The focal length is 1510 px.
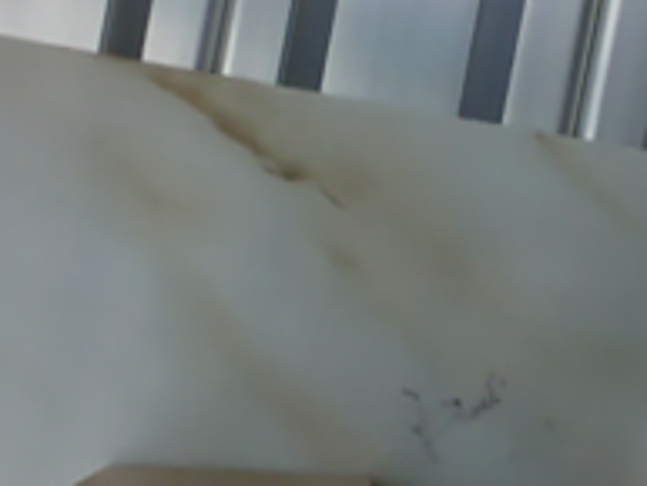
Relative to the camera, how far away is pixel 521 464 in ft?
1.047

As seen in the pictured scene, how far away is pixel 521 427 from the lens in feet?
1.047

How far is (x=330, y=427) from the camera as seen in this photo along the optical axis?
1.062 ft

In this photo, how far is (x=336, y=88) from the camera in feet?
1.073

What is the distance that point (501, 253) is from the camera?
32.0 cm

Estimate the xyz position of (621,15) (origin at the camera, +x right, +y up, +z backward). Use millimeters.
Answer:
(64, 49, -320)

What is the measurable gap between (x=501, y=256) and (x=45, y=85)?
0.106 m

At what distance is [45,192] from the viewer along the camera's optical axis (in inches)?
13.05

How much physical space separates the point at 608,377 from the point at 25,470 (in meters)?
0.127

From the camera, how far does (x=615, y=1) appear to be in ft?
1.052

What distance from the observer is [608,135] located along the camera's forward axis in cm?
32.0

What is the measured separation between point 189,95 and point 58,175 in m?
0.034

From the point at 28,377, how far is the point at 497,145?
0.372ft

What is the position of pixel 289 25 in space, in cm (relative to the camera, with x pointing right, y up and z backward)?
(-0.7, 4.7, -32.8)

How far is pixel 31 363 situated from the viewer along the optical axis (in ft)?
1.087

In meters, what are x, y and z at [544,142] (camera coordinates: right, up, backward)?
(0.047, 0.021, -0.319)
